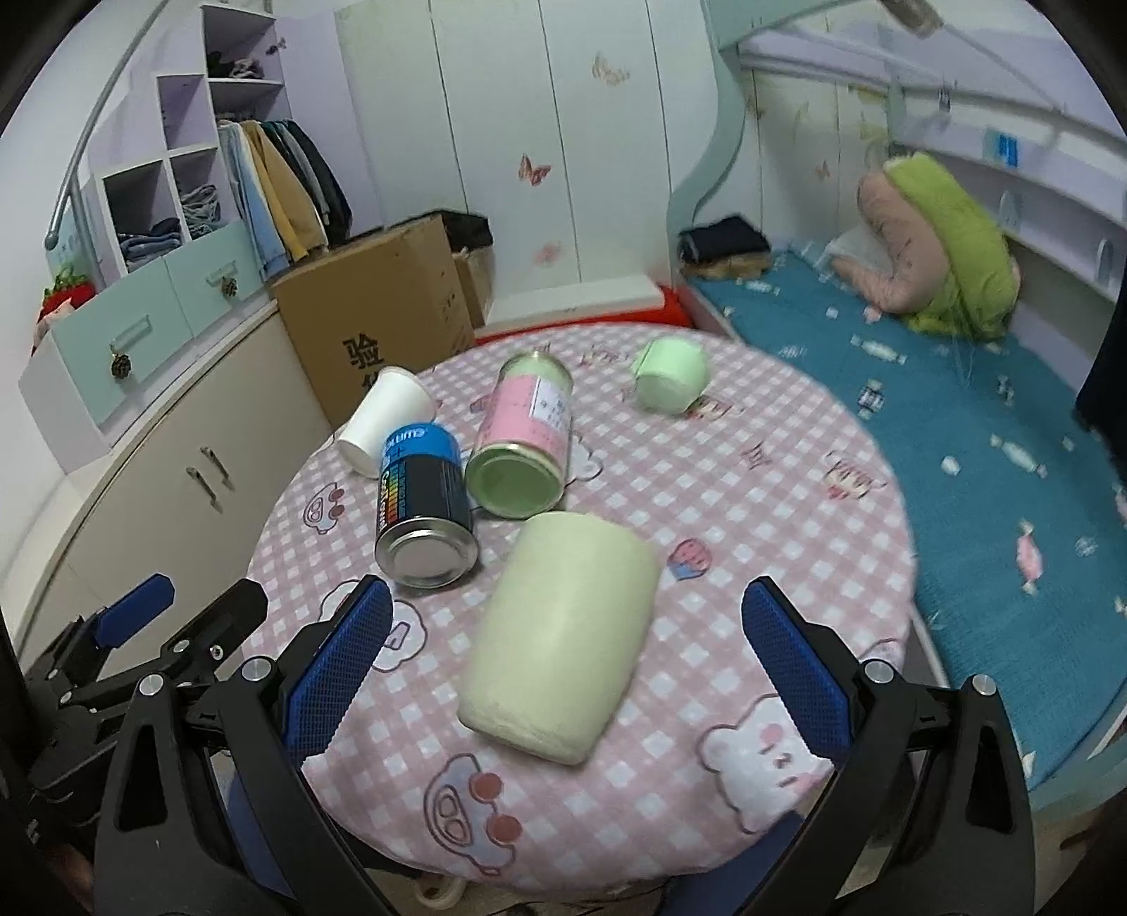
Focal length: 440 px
### After spinning the image half a turn, is the worktop located at (740,494) on the right-hand side?
no

### Name the side of the worktop located at (740,494) where the glossy metal-bottomed blue can located at (423,504) is, right or left.
left

